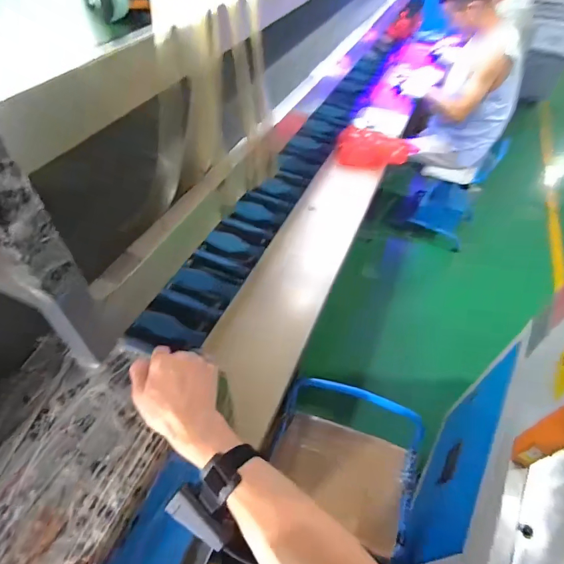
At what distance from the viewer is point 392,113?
191.1 centimetres

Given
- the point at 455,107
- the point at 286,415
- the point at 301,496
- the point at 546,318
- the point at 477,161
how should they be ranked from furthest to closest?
the point at 477,161
the point at 455,107
the point at 286,415
the point at 546,318
the point at 301,496

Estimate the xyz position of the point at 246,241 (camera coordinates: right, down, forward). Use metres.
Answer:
(-0.116, -0.131, 1.207)

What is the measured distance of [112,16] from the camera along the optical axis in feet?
2.18

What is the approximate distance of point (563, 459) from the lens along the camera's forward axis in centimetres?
77.5

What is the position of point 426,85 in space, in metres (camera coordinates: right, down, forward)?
(0.787, -1.069, 2.022)

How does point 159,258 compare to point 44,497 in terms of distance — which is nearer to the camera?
point 44,497

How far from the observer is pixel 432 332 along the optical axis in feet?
5.05

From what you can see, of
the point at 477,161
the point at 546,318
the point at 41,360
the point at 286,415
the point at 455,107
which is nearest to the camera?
the point at 41,360

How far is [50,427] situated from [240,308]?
24.47 inches

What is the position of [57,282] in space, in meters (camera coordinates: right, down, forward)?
(-0.216, 0.000, 0.358)

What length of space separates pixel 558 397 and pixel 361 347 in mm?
1078

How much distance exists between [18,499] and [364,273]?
1807 mm

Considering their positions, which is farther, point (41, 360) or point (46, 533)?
point (41, 360)

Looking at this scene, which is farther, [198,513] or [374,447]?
[374,447]

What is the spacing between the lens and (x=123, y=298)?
57.4cm

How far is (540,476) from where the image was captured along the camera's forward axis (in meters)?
0.75

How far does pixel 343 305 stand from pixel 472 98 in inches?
45.32

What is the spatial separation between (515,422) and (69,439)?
2.856 ft

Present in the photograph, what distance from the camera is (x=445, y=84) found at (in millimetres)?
1987

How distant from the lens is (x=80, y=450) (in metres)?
0.41

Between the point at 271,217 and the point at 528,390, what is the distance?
2.821 feet

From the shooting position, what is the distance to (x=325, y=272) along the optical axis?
1.10 metres
